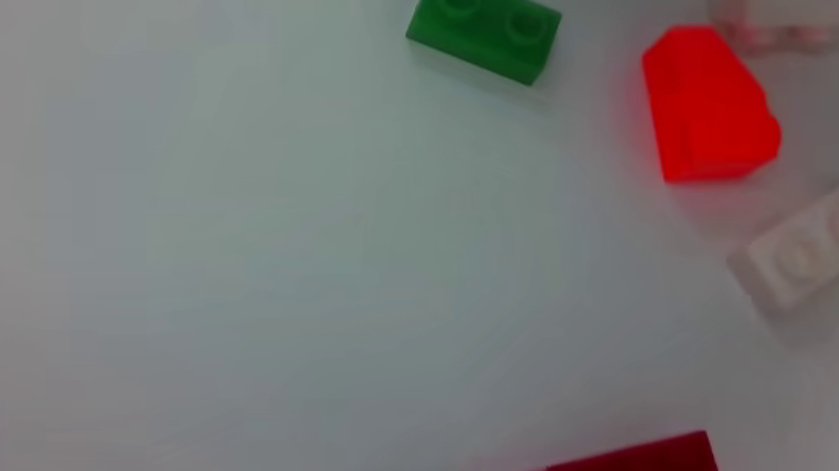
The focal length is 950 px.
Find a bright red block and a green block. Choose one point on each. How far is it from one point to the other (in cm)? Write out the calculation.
Bright red block: pixel (715, 124), depth ≈ 20.8 cm
Green block: pixel (467, 19), depth ≈ 21.1 cm
Gap across the image ≈ 5.8 cm
Depth gap = 21.1 - 20.8 = 0.3 cm
Total distance = √(gap across the image² + depth gap²) = √(5.8² + 0.3²) = 5.8 cm
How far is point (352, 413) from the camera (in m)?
0.19
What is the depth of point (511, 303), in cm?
20.5
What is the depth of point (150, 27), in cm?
21.3
